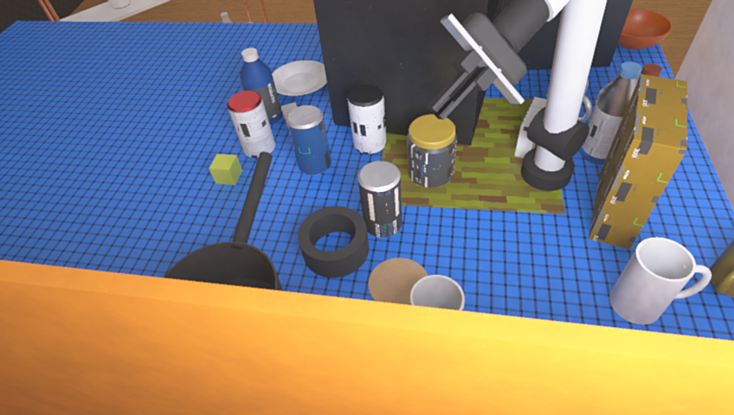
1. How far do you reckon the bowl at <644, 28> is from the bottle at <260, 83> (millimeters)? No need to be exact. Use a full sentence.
distance from the bowl at <644, 28> to the bottle at <260, 83> is roughly 919 millimetres
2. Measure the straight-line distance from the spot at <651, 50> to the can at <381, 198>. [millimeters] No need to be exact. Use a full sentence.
The actual distance between the spot at <651, 50> and the can at <381, 198> is close to 824 millimetres.
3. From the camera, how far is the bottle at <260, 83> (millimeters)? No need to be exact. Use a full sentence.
The distance between the lens and the bottle at <260, 83> is 944 millimetres.
